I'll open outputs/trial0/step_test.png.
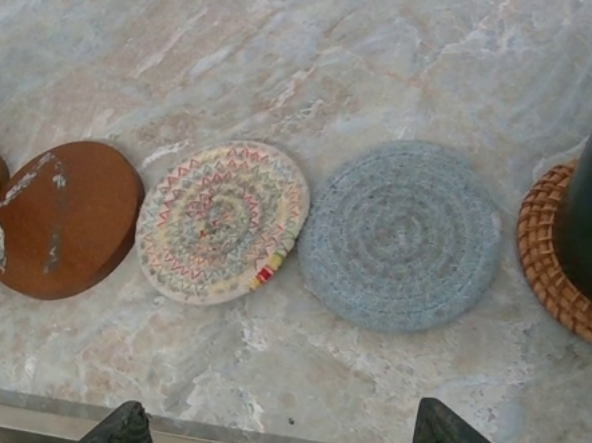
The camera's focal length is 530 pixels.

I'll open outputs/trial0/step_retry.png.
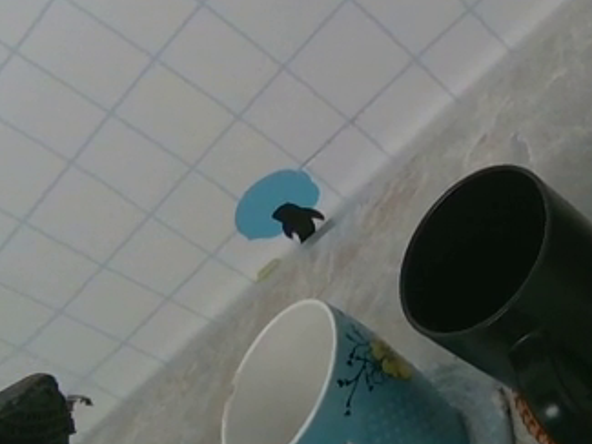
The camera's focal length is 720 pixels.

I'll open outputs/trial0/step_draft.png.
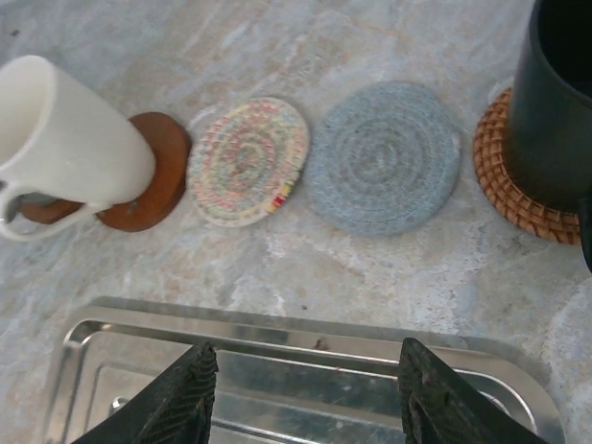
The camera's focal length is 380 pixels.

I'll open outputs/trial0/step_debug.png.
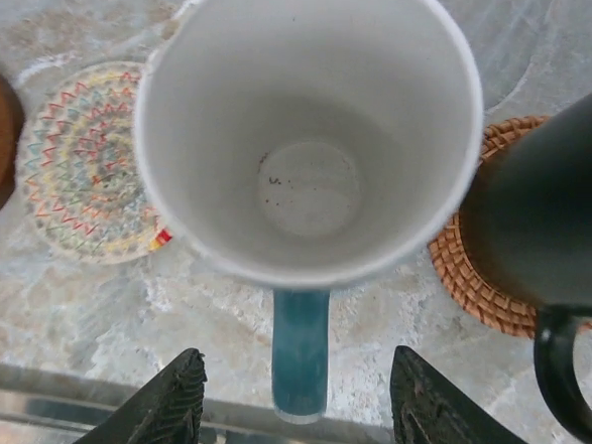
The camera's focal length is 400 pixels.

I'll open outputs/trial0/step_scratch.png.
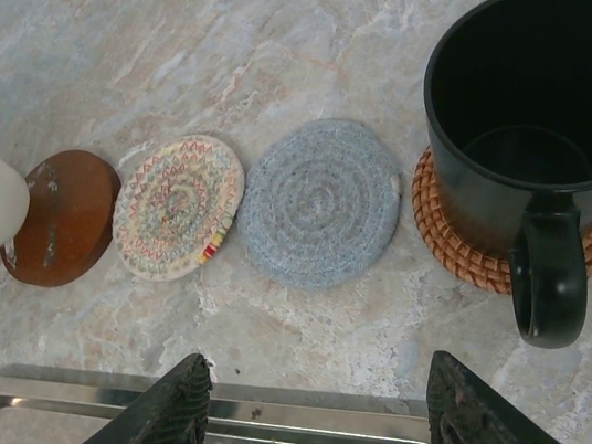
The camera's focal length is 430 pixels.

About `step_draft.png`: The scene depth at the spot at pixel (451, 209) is 226mm.
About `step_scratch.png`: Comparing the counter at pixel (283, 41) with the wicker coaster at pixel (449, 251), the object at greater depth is the counter.
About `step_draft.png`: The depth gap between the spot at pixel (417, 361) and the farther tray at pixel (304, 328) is 156mm.
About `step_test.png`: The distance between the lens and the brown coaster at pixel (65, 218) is 320mm.
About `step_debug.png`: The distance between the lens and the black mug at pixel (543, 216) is 120mm.
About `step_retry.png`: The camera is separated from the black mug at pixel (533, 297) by 254mm.
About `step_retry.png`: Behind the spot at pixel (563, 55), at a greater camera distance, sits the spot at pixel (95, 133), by 141mm.
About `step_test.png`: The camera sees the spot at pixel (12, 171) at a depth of 366mm.
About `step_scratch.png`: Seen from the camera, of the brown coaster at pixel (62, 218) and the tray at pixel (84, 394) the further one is the brown coaster.
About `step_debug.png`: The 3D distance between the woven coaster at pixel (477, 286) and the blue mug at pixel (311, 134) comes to 106mm.
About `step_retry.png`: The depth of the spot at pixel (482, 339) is 266mm.
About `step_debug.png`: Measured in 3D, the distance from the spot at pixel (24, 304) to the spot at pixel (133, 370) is 68mm.
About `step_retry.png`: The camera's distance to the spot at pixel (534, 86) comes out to 480mm.
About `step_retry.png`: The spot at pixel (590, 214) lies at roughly 380mm from the camera.
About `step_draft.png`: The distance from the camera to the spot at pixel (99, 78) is 401mm.
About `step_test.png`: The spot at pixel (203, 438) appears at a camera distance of 253mm.
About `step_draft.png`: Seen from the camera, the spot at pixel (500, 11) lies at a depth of 248mm.
